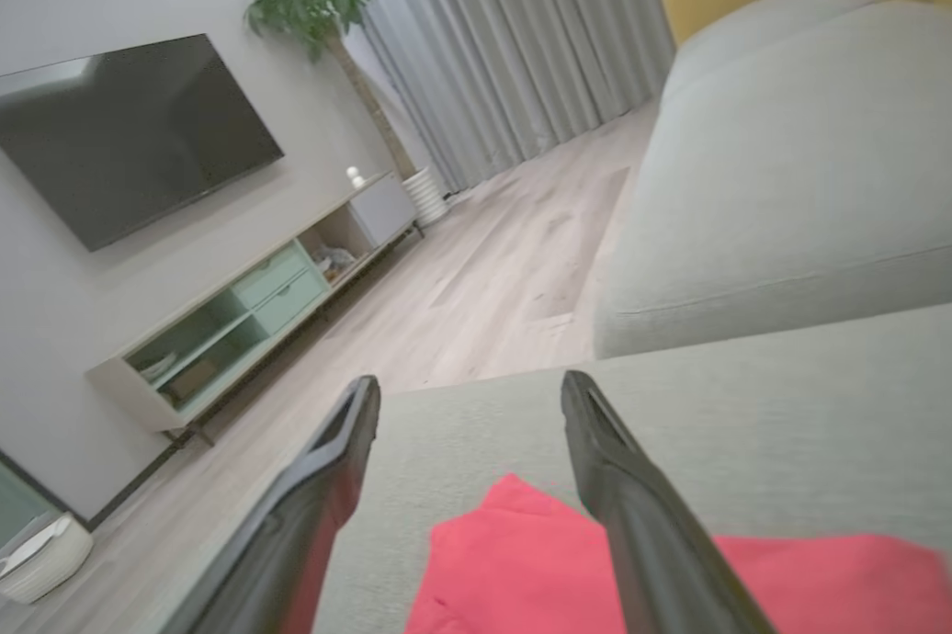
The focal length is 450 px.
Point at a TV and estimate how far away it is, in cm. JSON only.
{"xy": [122, 133], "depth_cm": 192.7}
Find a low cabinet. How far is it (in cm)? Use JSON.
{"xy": [243, 317], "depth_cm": 203.3}
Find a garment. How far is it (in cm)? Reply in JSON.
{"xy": [518, 572], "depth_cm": 19.7}
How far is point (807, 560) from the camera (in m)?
0.148
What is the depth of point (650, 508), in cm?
7.0
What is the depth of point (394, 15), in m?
3.299
